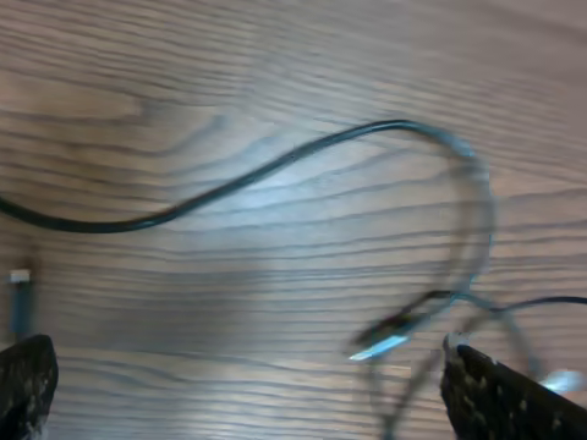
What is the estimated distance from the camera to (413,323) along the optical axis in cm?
23.1

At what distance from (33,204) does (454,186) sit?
0.219 m

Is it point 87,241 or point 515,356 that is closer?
point 87,241

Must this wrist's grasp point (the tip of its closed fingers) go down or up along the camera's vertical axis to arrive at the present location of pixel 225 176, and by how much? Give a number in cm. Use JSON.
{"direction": "up", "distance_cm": 5.6}

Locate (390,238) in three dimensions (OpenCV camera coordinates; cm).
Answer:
(5.2, 1.0, 22.4)

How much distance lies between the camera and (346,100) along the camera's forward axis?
0.212 m

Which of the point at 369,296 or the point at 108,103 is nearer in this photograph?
the point at 108,103

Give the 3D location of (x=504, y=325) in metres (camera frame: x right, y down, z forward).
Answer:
(0.125, 0.063, 0.247)

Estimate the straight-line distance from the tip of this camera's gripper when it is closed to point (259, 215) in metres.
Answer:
0.114

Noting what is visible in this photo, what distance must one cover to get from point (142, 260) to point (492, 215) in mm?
196

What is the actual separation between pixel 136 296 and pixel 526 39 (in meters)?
0.258

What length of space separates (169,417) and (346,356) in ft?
0.323

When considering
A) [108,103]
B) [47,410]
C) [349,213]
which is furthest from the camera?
[349,213]

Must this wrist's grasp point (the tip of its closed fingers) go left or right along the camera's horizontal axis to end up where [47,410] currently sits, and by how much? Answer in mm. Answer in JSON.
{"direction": "left", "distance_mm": 48}

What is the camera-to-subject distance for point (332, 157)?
211 mm

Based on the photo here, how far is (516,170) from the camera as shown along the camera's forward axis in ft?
0.798

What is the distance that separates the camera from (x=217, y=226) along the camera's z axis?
0.197 metres

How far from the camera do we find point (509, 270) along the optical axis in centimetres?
24.6

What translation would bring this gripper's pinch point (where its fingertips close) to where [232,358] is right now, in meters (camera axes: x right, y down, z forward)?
(-0.021, 0.038, 0.108)

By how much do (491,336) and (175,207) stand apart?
19.7 centimetres

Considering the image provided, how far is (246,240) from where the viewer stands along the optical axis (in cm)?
20.1

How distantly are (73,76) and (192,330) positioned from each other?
135mm

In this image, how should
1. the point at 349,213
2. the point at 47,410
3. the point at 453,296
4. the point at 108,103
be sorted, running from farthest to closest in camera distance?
the point at 453,296, the point at 349,213, the point at 108,103, the point at 47,410

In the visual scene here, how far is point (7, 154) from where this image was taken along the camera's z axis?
0.169 meters

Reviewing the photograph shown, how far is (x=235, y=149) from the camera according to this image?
7.77 inches

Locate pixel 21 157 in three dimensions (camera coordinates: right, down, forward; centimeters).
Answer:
(-12.5, -2.9, 17.0)

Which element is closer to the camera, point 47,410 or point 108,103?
point 47,410
